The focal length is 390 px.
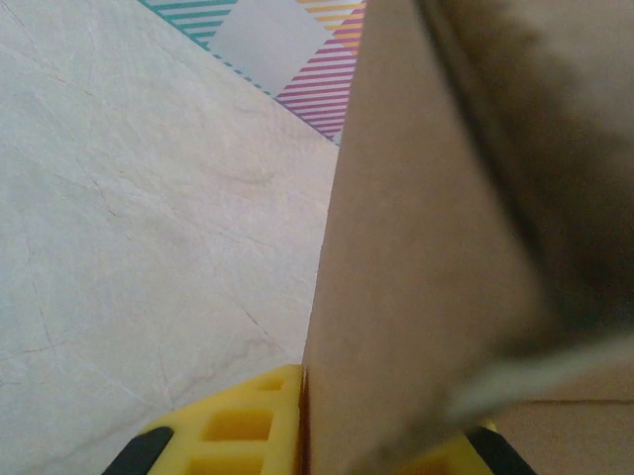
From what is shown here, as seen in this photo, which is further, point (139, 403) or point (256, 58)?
point (256, 58)

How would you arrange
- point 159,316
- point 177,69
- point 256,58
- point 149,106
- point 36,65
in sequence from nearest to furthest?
point 159,316 < point 36,65 < point 149,106 < point 177,69 < point 256,58

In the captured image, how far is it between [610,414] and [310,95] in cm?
38.2

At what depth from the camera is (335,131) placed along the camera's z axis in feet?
1.54

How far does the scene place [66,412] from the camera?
0.447ft

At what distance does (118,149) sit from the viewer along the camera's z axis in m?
0.22

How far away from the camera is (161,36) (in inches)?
12.25

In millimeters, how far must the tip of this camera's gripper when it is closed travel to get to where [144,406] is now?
98

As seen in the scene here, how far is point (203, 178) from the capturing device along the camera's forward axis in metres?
0.26

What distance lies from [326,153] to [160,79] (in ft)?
0.61

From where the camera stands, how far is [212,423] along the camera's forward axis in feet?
0.22

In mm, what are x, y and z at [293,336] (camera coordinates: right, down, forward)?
(-11, 59, 235)

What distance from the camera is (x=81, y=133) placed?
0.673 ft

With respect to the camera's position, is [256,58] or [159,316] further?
[256,58]

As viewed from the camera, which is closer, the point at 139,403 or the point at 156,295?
the point at 139,403

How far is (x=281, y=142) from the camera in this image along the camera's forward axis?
0.36m

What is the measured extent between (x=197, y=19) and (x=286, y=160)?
0.520ft

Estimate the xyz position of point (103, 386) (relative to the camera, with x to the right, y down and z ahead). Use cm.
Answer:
(-8.0, 5.7, 14.9)

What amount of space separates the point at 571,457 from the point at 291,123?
1.126 feet

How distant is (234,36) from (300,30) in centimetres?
6.4

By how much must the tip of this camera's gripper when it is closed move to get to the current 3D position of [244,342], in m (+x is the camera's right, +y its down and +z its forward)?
(-0.037, 0.020, 0.115)

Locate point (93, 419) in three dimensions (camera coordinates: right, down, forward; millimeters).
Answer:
(-80, 66, 141)

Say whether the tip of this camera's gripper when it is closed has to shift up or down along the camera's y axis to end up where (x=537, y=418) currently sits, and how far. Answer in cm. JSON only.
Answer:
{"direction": "down", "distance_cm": 2.8}

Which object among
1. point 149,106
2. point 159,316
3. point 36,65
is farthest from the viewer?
point 149,106

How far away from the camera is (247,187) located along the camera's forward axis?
28.4 centimetres

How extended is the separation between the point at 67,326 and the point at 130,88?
168 mm

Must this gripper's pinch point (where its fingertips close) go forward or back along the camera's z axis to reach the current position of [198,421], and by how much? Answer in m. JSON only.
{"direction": "back", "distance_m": 0.028}
